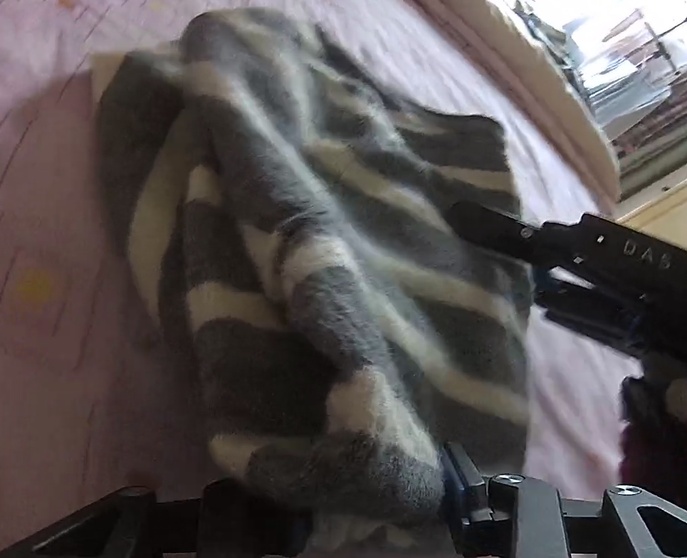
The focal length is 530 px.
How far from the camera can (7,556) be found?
2.39 inches

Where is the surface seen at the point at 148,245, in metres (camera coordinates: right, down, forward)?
(-0.050, -0.009, 0.129)

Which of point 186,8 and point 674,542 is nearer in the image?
point 674,542

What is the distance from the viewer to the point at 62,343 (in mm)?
116

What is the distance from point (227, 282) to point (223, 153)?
0.032m

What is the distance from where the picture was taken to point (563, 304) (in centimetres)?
21.3

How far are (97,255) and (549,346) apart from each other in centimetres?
29.7

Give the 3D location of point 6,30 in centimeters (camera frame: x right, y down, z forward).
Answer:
(-11.6, -8.8, 14.0)

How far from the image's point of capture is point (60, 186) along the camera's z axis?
0.439ft

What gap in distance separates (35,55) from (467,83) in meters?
0.574

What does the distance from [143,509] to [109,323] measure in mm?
59

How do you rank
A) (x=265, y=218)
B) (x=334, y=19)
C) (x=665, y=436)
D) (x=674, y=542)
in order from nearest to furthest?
(x=674, y=542) < (x=265, y=218) < (x=665, y=436) < (x=334, y=19)

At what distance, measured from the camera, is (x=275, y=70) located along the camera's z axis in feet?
0.532

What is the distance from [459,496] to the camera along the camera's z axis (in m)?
0.099

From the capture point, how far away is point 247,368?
3.94 inches

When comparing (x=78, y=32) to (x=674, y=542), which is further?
(x=78, y=32)

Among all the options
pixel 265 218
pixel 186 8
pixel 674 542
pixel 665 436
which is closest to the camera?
pixel 674 542

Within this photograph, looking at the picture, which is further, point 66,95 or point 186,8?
point 186,8

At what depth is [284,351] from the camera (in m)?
0.103

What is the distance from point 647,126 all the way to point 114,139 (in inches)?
109.29

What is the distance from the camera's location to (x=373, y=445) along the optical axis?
3.39 inches

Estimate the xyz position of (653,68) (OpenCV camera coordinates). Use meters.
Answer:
(1.443, -1.050, 2.073)

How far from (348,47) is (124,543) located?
0.363 m
